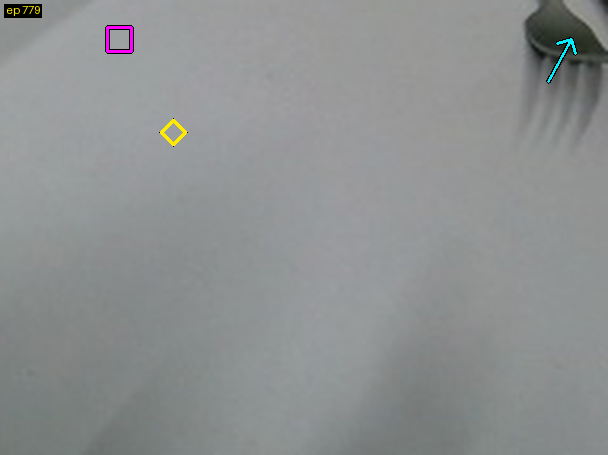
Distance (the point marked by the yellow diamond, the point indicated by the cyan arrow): 0.130 m
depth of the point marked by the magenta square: 0.188 m
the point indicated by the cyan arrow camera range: 0.220 m
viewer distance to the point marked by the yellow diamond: 0.170 m
